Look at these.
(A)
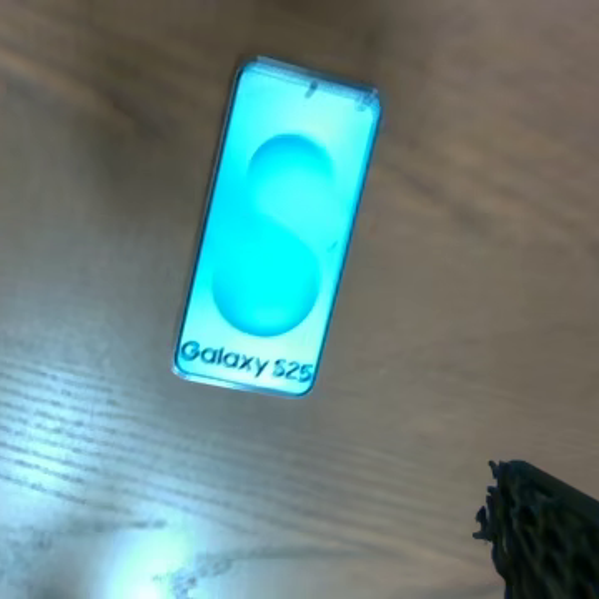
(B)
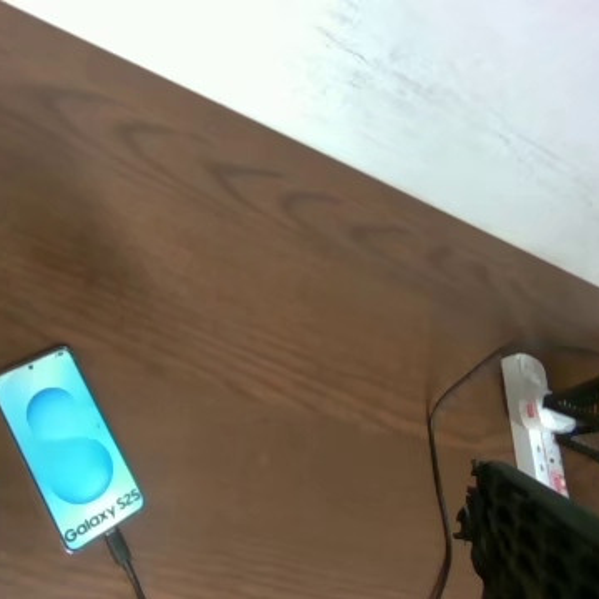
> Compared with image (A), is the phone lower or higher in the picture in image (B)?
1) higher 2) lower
2
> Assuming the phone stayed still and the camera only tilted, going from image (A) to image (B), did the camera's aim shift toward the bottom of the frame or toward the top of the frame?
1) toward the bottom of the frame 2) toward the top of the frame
2
